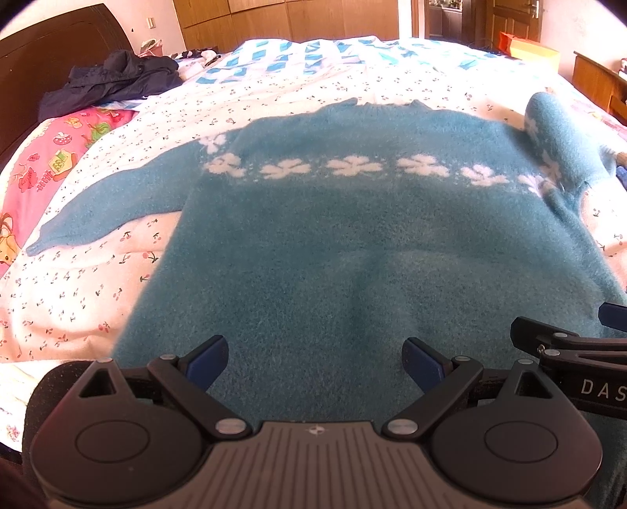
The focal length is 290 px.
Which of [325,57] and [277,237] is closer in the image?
[277,237]

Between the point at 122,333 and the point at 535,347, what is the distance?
9.73 inches

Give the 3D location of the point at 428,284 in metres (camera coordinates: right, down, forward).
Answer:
(0.074, 0.008, 0.182)

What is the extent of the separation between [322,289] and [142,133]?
506 millimetres

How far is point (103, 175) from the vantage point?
1.186 ft

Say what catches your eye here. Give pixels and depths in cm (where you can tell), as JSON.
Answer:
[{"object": "pink pillow", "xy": [42, 173]}, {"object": "fuzzy teal sweater", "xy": [351, 249], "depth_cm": 20.7}, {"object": "dark jacket", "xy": [113, 78], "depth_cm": 49.6}]

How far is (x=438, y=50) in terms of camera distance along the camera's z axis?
25.96 inches

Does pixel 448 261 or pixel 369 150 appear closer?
pixel 448 261

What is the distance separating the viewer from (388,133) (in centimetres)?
30.9

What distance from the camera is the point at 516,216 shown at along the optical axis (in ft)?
0.706

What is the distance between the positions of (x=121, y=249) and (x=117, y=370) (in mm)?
219

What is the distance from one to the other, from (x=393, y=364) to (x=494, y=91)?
0.591 m

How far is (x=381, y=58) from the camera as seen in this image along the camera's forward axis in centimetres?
58.0

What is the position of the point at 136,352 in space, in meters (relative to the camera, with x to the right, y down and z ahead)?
(-0.115, 0.052, 0.156)

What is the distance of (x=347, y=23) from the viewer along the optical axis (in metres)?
1.511

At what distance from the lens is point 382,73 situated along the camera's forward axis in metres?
0.441

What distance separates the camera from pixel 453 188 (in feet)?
0.798

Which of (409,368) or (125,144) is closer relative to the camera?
(409,368)
